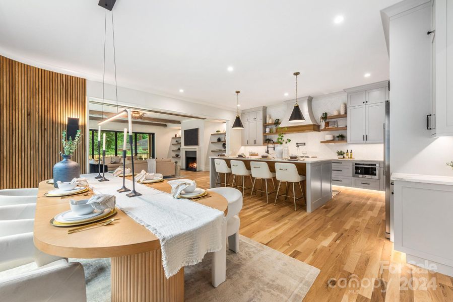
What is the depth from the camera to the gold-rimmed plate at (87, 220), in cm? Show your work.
Edges: (50, 220), (115, 214)
Physical span across the view ≈ 32.0 cm
Span in the image = √((115 - 50)² + (220 - 214)²) = 65 px
Focal length ≈ 190 px
Depth = focal length × physical span / span in the image = 190 × 32.0 / 65 = 93.5 cm
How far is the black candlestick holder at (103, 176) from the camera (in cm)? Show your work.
Edges: (103, 150), (107, 181)
Physical span across the view ≈ 34.8 cm
Span in the image = √((107 - 103)² + (181 - 150)²) = 31 px
Depth = focal length × physical span / span in the image = 190 × 34.8 / 31 = 213.3 cm
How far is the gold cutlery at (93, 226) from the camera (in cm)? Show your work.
Edges: (67, 233), (119, 219)
Physical span across the view ≈ 25.6 cm
Span in the image = √((119 - 67)² + (233 - 219)²) = 54 px
Depth = focal length × physical span / span in the image = 190 × 25.6 / 54 = 90.1 cm
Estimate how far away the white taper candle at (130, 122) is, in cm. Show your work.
Edges: (129, 109), (130, 135)
Physical span across the view ≈ 18.9 cm
Span in the image = √((130 - 129)² + (135 - 109)²) = 26 px
Depth = focal length × physical span / span in the image = 190 × 18.9 / 26 = 138.1 cm
